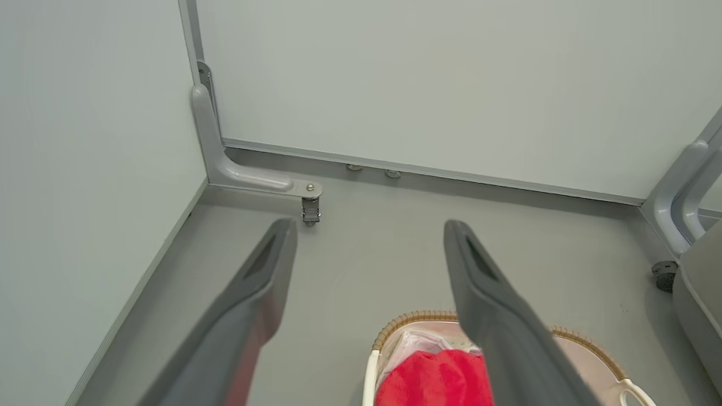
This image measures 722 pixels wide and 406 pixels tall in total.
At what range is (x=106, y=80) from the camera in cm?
38.0

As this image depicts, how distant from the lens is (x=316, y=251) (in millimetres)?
685

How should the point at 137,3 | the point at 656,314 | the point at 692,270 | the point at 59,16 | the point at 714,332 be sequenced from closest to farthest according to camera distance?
the point at 59,16 → the point at 137,3 → the point at 714,332 → the point at 692,270 → the point at 656,314

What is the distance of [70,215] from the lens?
1.170ft

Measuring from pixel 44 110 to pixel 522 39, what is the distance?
0.648 m

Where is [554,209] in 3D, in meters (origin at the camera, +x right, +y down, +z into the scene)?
(0.453, 0.016, 0.860)

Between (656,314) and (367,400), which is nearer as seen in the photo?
(367,400)

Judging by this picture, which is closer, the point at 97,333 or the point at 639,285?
the point at 97,333

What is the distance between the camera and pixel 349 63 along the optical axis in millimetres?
657

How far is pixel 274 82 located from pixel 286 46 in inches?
2.85

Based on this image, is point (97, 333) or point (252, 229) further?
point (252, 229)

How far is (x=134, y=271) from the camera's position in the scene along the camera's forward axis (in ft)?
1.583

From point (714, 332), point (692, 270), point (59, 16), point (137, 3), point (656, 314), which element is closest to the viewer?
point (59, 16)

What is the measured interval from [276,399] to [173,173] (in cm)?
35.7

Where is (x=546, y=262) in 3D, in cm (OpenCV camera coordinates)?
(37.0, 11.9, 73.1)

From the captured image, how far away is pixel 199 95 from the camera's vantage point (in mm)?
568

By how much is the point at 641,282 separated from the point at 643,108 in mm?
339

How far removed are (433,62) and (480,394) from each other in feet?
1.698

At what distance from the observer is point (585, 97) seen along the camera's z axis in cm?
66.8

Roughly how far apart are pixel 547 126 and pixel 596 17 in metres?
0.197

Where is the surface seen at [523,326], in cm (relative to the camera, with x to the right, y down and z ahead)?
(3.2, 2.4, 7.2)

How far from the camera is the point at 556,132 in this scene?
0.717 meters

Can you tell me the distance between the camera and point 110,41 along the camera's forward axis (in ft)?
1.236
